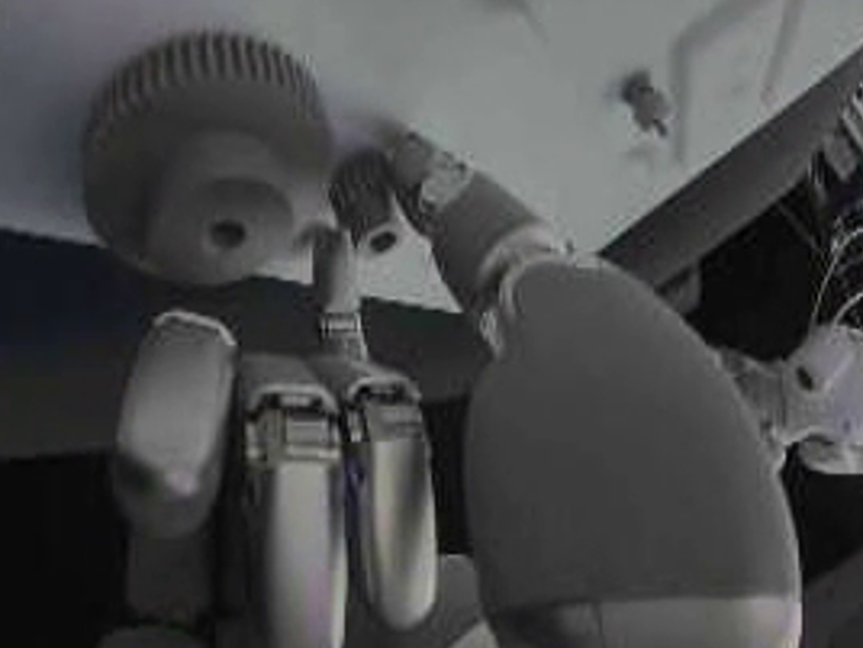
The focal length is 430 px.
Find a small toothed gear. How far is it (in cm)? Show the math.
Position in the image: (204, 143)
Opposite edges: (209, 33), (209, 285)
Size in pixels = 285 - 33 = 252 px
Actual size: about 4.8 cm
Distance from the camera = focal length * actual size / size in pixels = 430 * 4.8 / 252 = 8.2 cm
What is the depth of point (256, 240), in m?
0.10
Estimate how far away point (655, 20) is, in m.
0.12
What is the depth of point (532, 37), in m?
0.11
